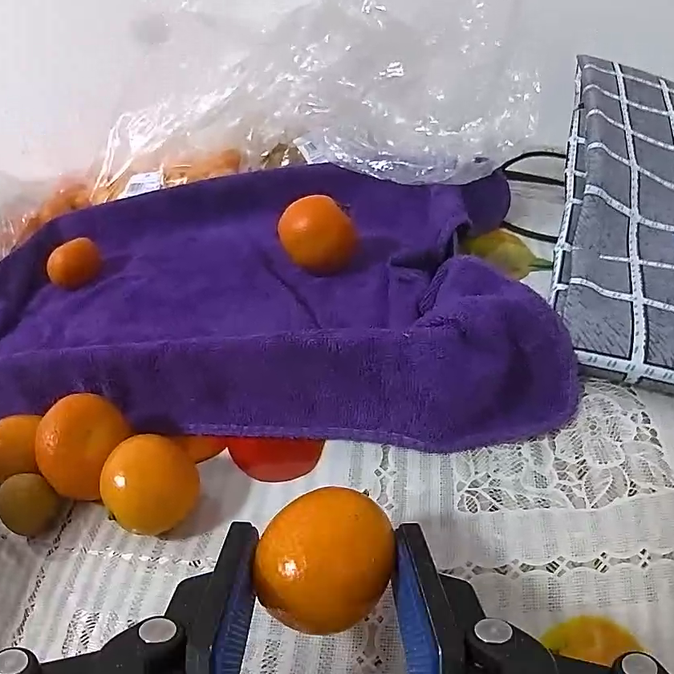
<question>Estimate the orange located at 326,554's real width, not how big it looks in the image. No need to be exact.</question>
<answer>Approximately 3 cm.</answer>
<question>Of the orange located at 326,554 and the purple towel, which has the smaller depth?</question>
<answer>The orange.</answer>
<question>Let me check the distance from the orange located at 326,554 to the grey checked cushion located at 660,164. No need to be exact.</question>
<answer>Approximately 31 cm.</answer>
